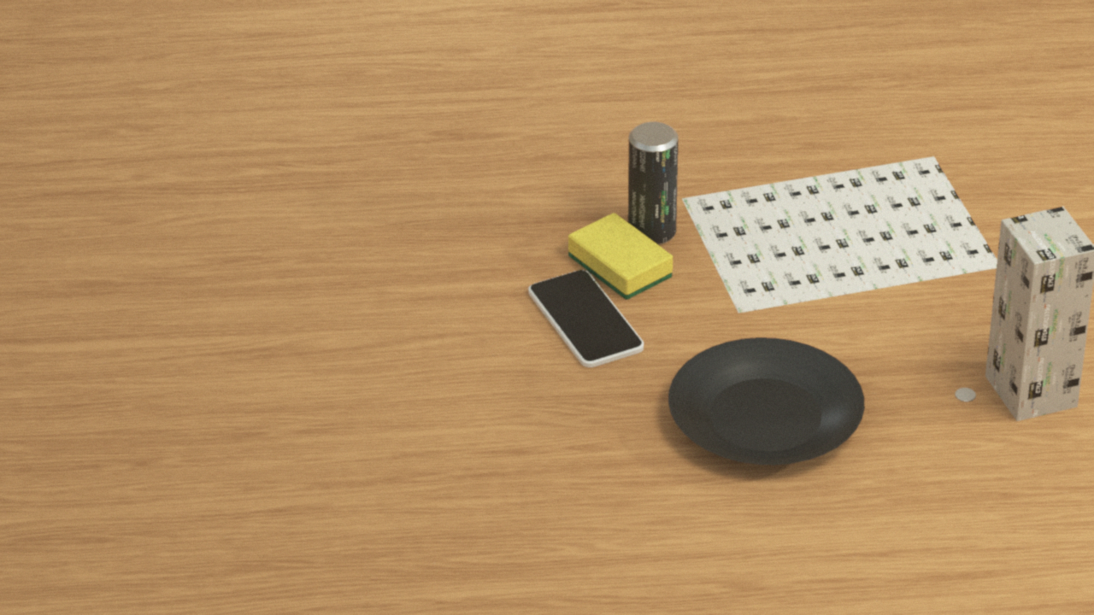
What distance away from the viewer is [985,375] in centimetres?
324.3

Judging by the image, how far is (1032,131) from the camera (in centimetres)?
358.2

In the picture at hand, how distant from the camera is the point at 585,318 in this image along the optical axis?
10.870ft

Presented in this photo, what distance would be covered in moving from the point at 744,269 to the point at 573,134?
1.021 ft

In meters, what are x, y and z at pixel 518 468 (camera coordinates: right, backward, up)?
(-0.029, -3.141, -0.161)

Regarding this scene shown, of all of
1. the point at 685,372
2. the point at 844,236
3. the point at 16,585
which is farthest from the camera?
the point at 844,236

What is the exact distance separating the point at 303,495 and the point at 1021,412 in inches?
28.76

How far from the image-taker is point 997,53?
3706mm

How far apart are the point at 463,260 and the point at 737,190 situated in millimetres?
327

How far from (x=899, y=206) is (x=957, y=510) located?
0.497m

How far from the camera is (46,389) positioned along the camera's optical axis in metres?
3.244

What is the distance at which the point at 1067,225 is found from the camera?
310.9cm

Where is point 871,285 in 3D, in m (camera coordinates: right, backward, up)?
(0.348, -3.364, 0.023)

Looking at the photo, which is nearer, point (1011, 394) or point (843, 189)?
point (1011, 394)

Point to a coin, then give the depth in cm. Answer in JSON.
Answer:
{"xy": [965, 395], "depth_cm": 321.9}

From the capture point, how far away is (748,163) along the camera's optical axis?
11.612ft

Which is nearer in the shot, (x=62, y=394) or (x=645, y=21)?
(x=62, y=394)

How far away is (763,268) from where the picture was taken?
3.389 m
